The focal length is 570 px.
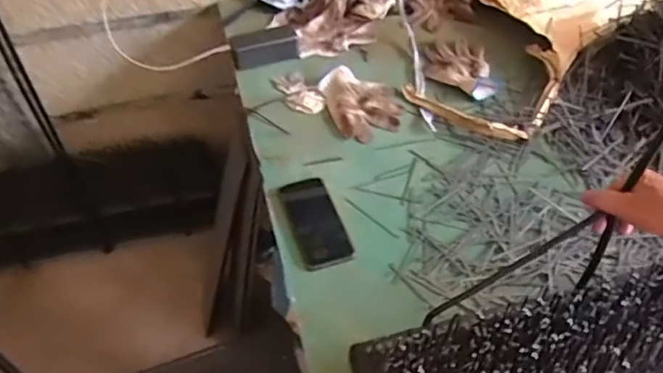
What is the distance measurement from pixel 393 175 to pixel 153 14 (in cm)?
72.4

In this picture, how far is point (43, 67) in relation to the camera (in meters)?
1.32

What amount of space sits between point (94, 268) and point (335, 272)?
0.91 meters

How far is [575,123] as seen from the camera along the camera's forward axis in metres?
1.01

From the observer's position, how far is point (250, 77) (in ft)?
3.62

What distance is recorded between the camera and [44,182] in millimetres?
1345

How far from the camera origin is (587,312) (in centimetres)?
63.6

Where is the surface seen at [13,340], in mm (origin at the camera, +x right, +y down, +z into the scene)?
(-705, 342, 1253)

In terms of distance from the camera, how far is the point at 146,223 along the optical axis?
4.837 feet

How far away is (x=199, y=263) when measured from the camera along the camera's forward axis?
4.984 feet

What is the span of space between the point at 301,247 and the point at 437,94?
425 millimetres

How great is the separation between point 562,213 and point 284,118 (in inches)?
19.79

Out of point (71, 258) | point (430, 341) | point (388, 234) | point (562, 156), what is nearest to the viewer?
point (430, 341)

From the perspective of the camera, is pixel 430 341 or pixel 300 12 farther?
pixel 300 12

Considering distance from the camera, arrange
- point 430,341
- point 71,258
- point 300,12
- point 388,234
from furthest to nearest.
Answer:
point 71,258 > point 300,12 > point 388,234 > point 430,341

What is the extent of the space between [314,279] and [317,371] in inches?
5.22

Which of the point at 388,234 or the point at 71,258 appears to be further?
the point at 71,258

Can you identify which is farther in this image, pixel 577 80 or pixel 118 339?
pixel 118 339

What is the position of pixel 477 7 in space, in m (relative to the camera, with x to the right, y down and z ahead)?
(0.323, -0.395, 1.249)

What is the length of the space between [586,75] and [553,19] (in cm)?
22.0

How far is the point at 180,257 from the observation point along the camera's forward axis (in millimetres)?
1525

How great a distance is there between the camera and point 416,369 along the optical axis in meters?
0.59

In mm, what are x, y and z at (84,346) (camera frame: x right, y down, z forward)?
(-577, 373, 1320)
